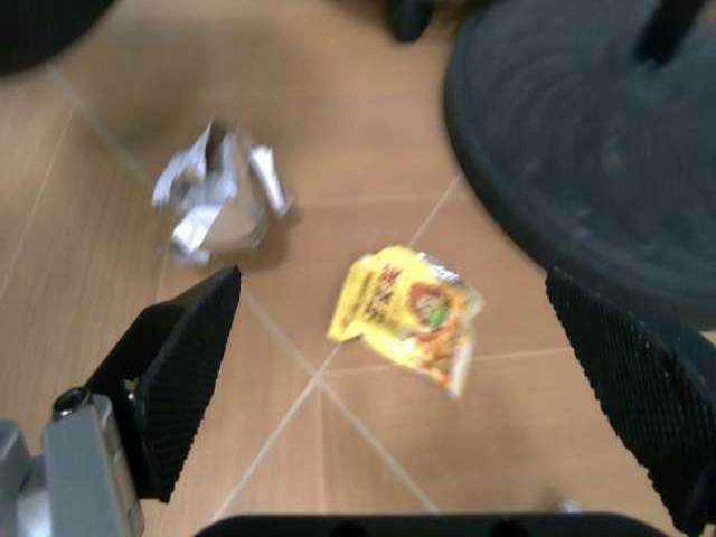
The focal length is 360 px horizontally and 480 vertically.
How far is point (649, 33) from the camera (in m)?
0.39
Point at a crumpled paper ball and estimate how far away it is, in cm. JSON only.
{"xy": [217, 201], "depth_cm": 30.3}
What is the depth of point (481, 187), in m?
0.39
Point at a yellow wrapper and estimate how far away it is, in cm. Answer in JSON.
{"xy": [408, 314], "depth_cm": 34.0}
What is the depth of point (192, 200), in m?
0.31
